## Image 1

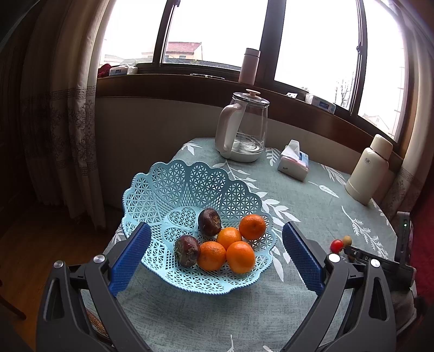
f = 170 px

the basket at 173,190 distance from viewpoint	275 mm
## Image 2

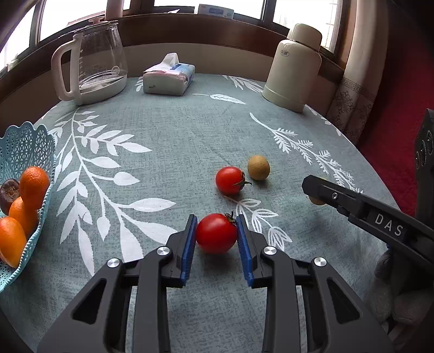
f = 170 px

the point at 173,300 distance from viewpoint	91 mm
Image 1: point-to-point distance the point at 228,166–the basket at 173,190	205 mm
